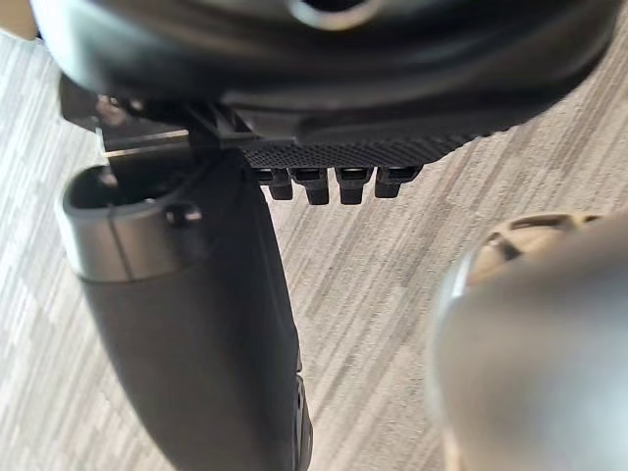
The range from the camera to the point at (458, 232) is 58.8 cm.
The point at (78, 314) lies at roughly 104.9 cm from the camera.
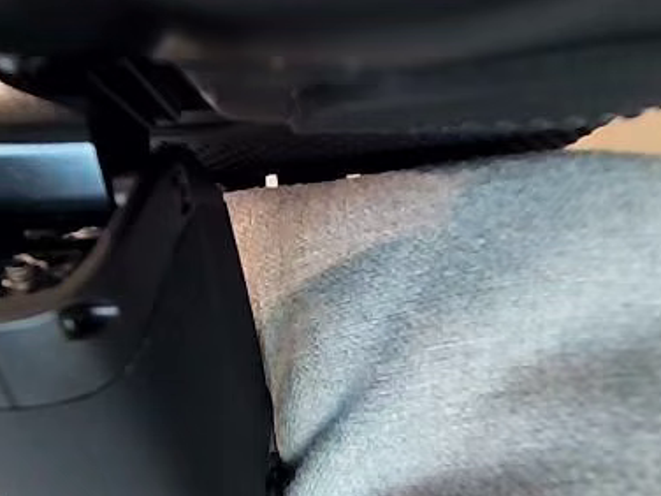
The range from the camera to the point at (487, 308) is 7.5 cm.
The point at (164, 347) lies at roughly 5.4 cm from the camera.
